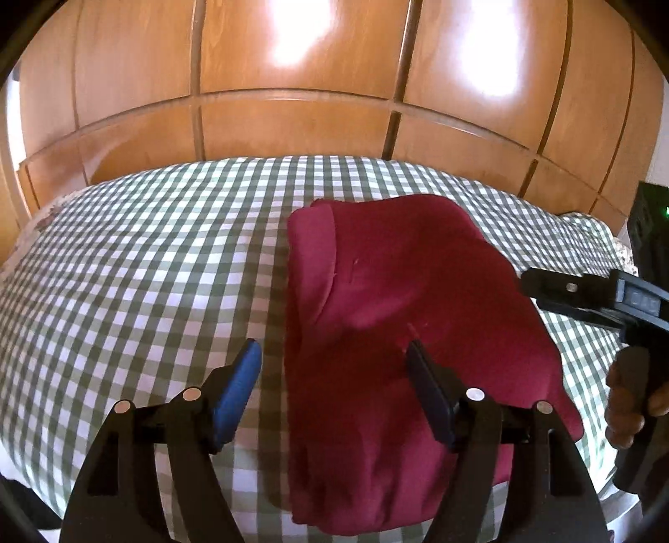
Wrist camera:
**does the spot at pixel (240, 403) sit closer to the lens than the spot at pixel (376, 65) does**
Yes.

**What's the extra depth of the spot at pixel (318, 163) beyond the spot at pixel (146, 303) (mm)?**
220 millimetres.

**Report the depth value at the wooden panelled wardrobe at (292, 117). Use mm.**
402 millimetres.

